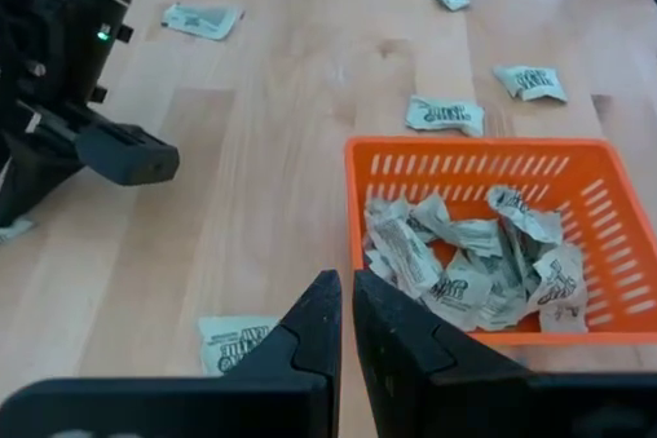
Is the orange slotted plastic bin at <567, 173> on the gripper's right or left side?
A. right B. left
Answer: A
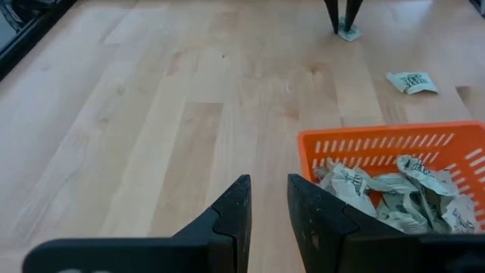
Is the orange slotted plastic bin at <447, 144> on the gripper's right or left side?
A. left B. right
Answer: B
